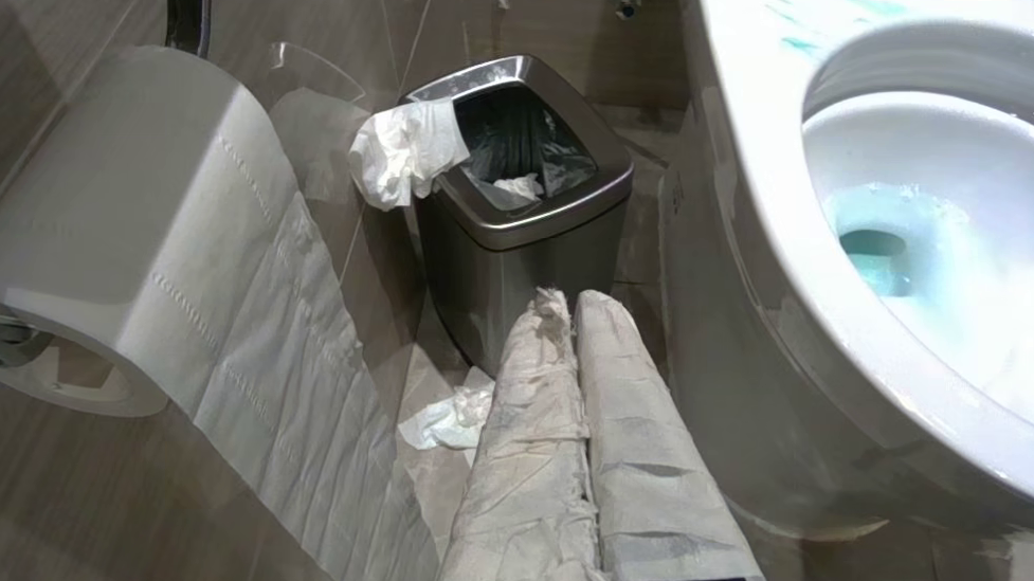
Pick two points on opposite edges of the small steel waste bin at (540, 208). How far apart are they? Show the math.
Physical size ≈ 21.7 cm
Endpoints: (419, 231), (630, 191)
Size in the image = sqrt((630 - 419)^2 + (231 - 191)^2) = 215 px
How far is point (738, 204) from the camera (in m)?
0.474
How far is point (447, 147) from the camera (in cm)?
62.9
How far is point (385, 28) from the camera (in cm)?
66.3
